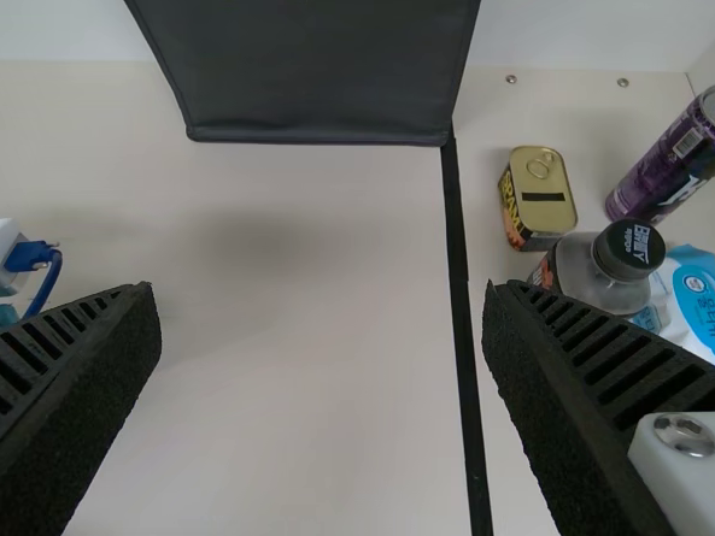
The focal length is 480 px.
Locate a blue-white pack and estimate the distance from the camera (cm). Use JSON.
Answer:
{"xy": [697, 301], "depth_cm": 41.6}

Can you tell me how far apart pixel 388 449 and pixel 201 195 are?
12.78 inches

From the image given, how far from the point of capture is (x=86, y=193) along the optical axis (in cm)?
51.2

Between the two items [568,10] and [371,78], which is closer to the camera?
[371,78]

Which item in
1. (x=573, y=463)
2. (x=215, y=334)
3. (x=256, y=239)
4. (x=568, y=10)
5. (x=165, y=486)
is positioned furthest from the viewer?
(x=568, y=10)

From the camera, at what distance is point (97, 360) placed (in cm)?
8.5

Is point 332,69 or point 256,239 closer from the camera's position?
point 332,69

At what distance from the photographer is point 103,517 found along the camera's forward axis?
0.38 meters

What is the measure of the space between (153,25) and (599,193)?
0.49 metres

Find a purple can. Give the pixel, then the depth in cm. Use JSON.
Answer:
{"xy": [674, 157], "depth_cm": 41.5}

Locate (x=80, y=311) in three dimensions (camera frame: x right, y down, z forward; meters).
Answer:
(-0.056, 0.009, 0.095)

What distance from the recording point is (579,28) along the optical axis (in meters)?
0.56

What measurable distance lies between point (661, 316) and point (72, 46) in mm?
719

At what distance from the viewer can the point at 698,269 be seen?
430mm

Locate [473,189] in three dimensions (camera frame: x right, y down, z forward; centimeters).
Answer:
(12.9, -8.7, 52.8)

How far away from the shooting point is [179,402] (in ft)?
1.38

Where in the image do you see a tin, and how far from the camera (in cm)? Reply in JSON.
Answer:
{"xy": [538, 199], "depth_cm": 46.8}

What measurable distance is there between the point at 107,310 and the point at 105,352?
1.2 centimetres

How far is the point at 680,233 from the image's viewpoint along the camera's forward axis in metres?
0.51

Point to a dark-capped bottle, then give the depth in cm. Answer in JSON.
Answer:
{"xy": [602, 271], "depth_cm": 31.6}

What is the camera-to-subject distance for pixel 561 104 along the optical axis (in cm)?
58.8
